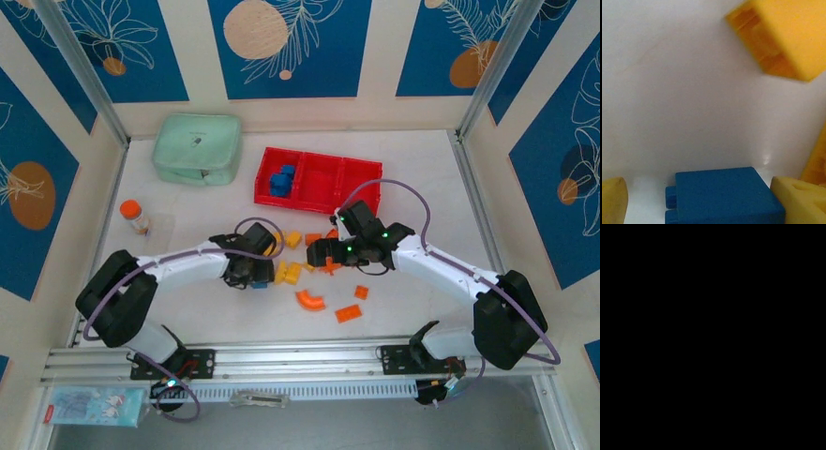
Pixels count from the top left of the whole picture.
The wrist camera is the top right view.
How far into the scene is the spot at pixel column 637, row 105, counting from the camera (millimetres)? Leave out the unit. 91
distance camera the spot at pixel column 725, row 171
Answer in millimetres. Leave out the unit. 104
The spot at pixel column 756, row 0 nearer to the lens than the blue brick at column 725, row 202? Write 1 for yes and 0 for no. 1
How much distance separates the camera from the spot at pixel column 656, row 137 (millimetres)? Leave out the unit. 96
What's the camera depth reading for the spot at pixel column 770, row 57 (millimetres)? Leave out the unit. 80
